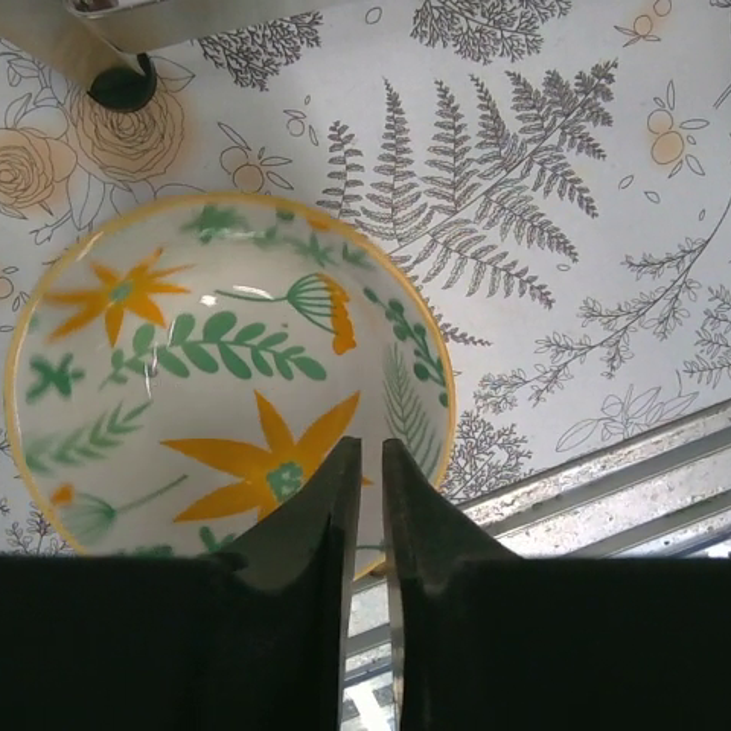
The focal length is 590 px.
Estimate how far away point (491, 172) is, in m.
0.216
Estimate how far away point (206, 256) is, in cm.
17.7
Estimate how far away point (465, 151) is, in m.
0.213
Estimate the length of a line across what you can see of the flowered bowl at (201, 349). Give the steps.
Real size ≈ 12.6 cm
Opposite edges: (8, 362), (453, 393)
Size in the image = √((453 − 8)² + (393 − 362)²) = 446 px
